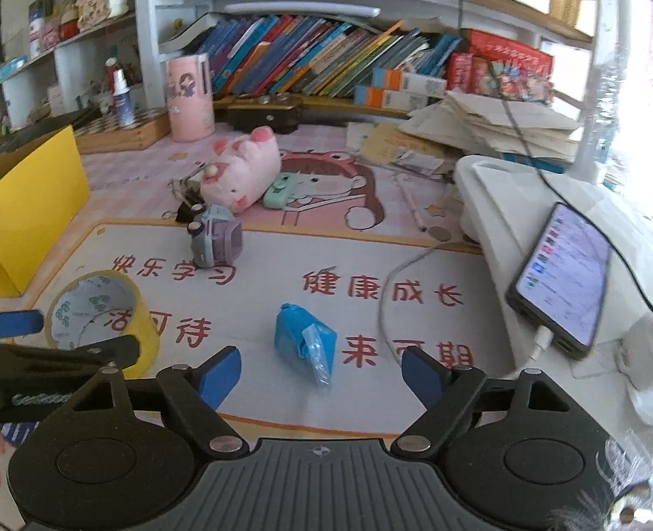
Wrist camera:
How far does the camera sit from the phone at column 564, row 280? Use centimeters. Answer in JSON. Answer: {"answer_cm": 18.3}
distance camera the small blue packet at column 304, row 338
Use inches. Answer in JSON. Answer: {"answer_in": 7.3}
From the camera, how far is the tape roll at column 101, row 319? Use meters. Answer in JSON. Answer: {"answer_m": 0.220}
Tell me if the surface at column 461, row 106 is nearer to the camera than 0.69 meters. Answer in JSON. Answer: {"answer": true}
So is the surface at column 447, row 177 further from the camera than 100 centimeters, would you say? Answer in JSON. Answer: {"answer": false}
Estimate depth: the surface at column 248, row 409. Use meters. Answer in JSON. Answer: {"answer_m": 0.181}
